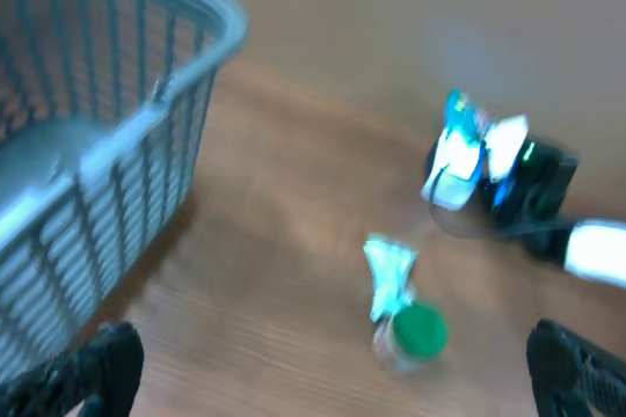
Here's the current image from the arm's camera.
right shift needed to reach the bottle @ x=409, y=339?
Answer:
Yes
How far forward, along the gripper's axis, is the bottle @ x=409, y=339 from the tips of the jaws?
Answer:
25.3 cm
